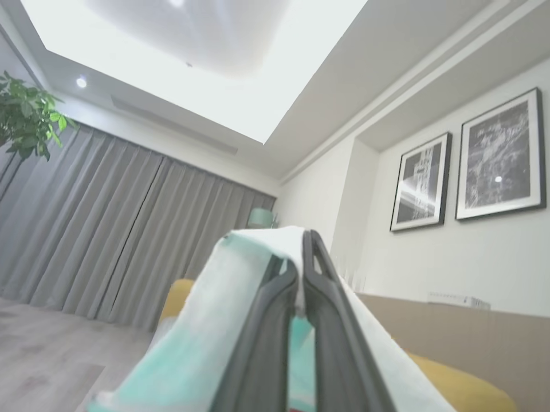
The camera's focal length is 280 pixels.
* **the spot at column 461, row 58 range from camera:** 1.43 m
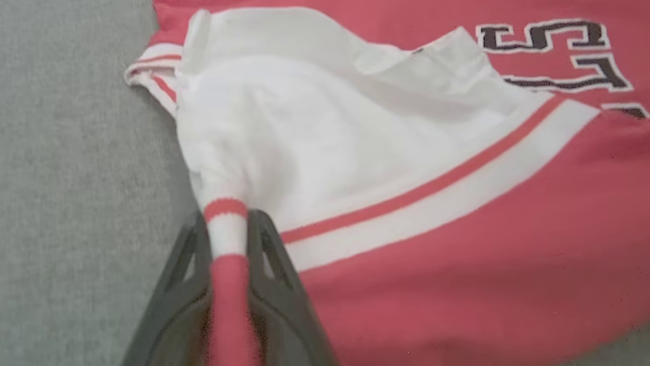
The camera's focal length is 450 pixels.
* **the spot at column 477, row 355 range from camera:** 0.12 m
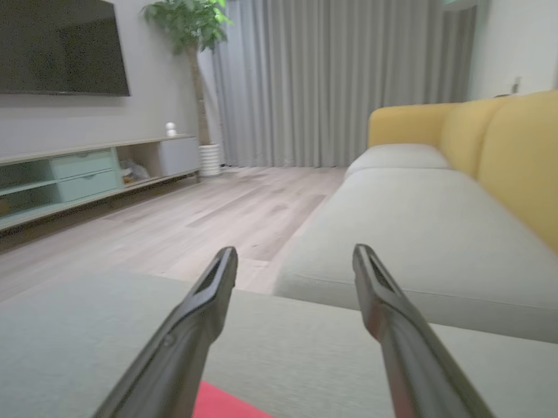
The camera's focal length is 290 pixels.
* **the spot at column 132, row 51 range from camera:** 2.72 m
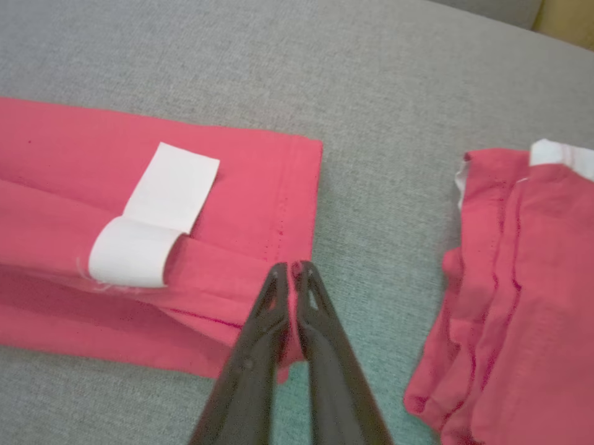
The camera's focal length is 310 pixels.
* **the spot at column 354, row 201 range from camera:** 0.16 m
